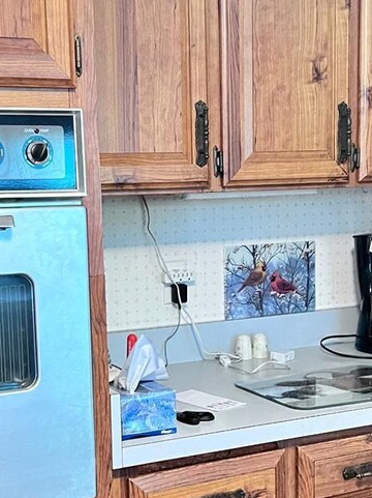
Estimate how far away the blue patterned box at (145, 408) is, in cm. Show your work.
Edges: (148, 383), (148, 437)
Real size: about 10.8 cm
Size in pixels = 437 - 383 = 54 px
Focal length: about 820 px
Depth = focal length * real size / size in pixels = 820 * 10.8 / 54 = 164.0 cm
